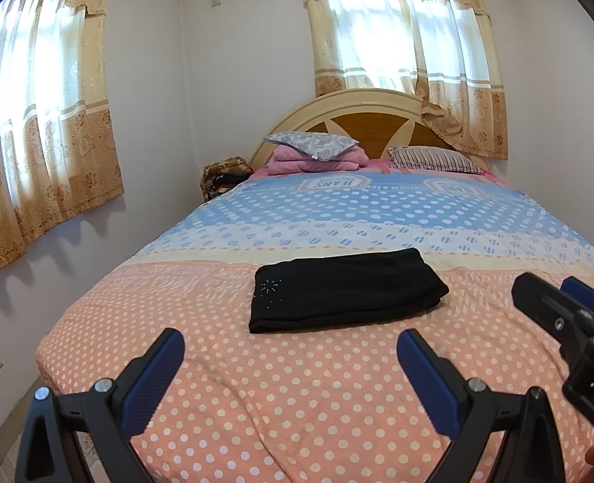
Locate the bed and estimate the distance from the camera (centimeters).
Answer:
(296, 411), 21.8 centimeters

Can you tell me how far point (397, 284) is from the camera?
360 mm

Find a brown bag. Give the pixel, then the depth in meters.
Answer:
[224,173], 1.708 meters

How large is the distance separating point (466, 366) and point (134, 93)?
2.00m

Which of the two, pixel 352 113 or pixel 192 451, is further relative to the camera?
pixel 352 113

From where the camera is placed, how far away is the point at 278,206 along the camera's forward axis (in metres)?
0.88

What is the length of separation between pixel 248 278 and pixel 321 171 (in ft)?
3.48

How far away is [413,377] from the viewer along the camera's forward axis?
8.1cm

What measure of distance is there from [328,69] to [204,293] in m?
1.77

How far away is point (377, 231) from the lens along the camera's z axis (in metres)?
0.60

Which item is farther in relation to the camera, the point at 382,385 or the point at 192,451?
the point at 382,385

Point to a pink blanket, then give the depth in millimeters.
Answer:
[317, 165], 1381 millimeters

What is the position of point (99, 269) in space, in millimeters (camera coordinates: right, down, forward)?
(-1130, 143, 1140)

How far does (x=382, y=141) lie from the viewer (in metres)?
1.63

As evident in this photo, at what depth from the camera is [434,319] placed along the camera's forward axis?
1.049 ft

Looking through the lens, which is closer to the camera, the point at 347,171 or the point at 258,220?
the point at 258,220

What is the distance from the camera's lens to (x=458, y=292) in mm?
360

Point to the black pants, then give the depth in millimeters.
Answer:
(344, 291), 367 millimeters

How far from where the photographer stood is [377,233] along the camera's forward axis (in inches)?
23.31

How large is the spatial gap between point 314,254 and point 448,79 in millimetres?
1778

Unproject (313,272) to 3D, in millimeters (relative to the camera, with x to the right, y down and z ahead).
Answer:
(27, 50, 415)
